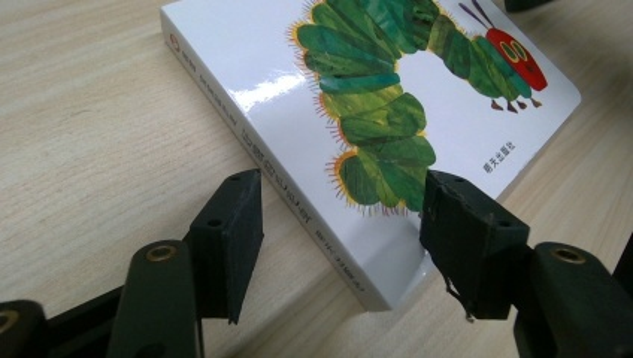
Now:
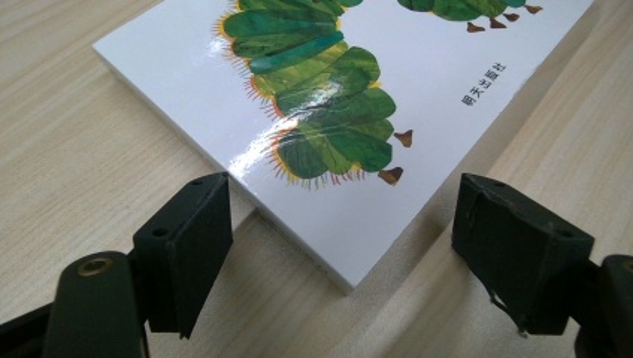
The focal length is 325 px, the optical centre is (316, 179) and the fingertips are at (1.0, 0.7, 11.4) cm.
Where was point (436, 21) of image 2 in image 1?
[470, 90]
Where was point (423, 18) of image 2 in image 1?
[461, 84]
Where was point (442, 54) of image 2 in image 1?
[471, 122]
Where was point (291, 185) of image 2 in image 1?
[349, 207]
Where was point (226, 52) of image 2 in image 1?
[297, 61]
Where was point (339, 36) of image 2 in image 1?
[396, 79]
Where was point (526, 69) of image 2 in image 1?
[528, 153]
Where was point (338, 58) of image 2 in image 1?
[394, 99]
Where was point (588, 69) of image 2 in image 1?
[565, 163]
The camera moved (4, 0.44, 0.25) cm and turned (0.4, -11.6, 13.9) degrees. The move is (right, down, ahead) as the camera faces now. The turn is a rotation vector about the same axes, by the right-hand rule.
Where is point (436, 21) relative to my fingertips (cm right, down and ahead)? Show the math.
In image 1: (470, 90)
Lens distortion: small
Without the rotation = (470, 90) rotated by (-0.4, 11.6, -13.9) degrees = (529, 35)
Parallax in x = 529 - 436 = 93 px
Pixels from centre = 529 - 316 = 213 px
Depth = (focal length * move right - pixels from centre * move ahead) / parallax = (325 * 4 - 213 * 0.25) / 93 = (1300 - 53.25) / 93 = 1246.75 / 93 = 13.4 cm
Right of the camera = (x - centre x) * depth / focal length = (436 - 316) * 13.4 / 325 = 4.9 cm
Down from the camera = (y - centre y) * depth / focal length = (21 - 179) * 13.4 / 325 = -6.5 cm
Offset = (right, down, depth) - fingertips = (4.9, -6.5, 13.4) - (1.0, 0.7, 11.4) = (3.9, -7.2, 2.0) cm
Between the fingers? no
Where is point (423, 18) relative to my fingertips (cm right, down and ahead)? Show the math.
In image 1: (461, 84)
Lens distortion: small
Without the rotation = (461, 84) rotated by (-0.4, 11.6, -13.9) degrees = (516, 32)
Parallax in x = 516 - 423 = 93 px
Pixels from centre = 516 - 316 = 200 px
Depth = (focal length * move right - pixels from centre * move ahead) / parallax = (325 * 4 - 200 * 0.25) / 93 = (1300 - 50) / 93 = 1250 / 93 = 13.4 cm
Right of the camera = (x - centre x) * depth / focal length = (423 - 316) * 13.4 / 325 = 4.4 cm
Down from the camera = (y - centre y) * depth / focal length = (18 - 179) * 13.4 / 325 = -6.6 cm
Offset = (right, down, depth) - fingertips = (4.4, -6.6, 13.4) - (1.0, 0.7, 11.4) = (3.4, -7.3, 2.0) cm
Between the fingers? no
